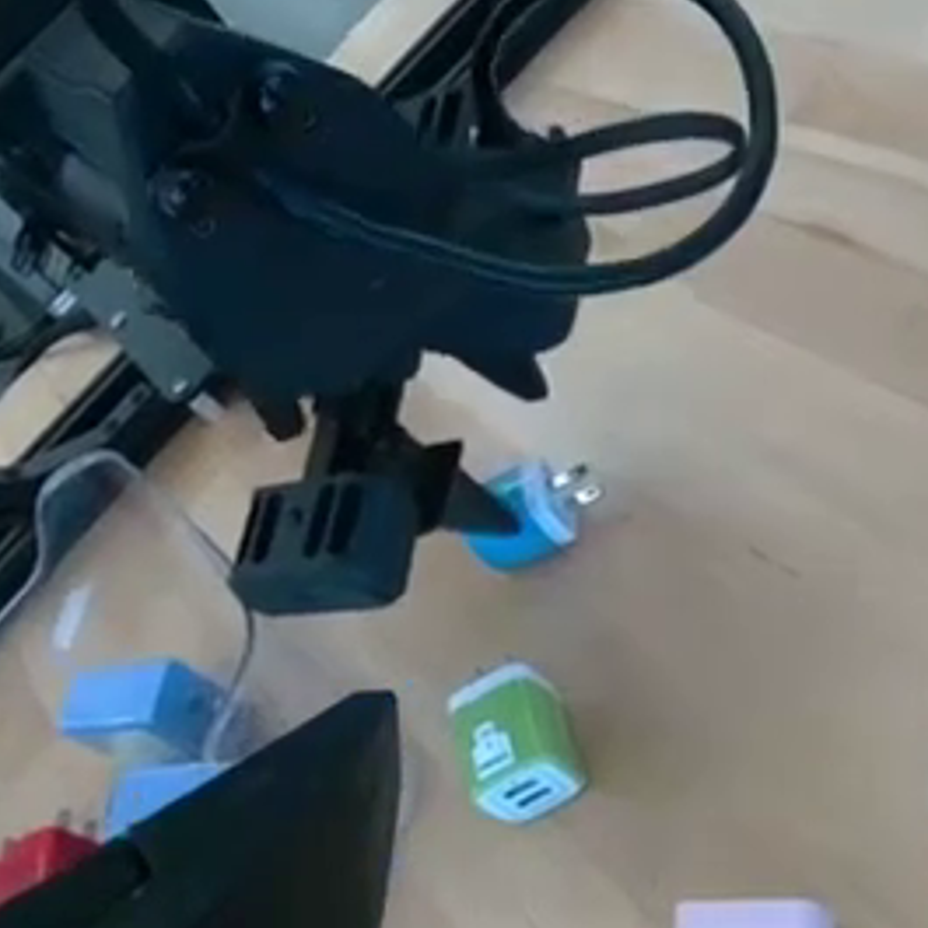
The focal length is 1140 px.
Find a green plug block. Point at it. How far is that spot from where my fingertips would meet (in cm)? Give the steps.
Where the fingertips would meet: pixel (687, 741), depth ≈ 10.9 cm
Green plug block: pixel (516, 747), depth ≈ 36.1 cm
Ahead = object depth - fingertip depth = 36.1 - 10.9 = 25.2 cm
Right of the fingertips ≈ -3.0 cm
Down from the fingertips ≈ 4.5 cm
Straight-line distance = sqrt(ahead^2 + right^2 + down^2) = sqrt(25.2^2 + (-3.0)^2 + 4.5^2) = 25.8 cm
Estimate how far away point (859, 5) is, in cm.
51.6
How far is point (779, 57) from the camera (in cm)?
52.5
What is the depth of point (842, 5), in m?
0.52
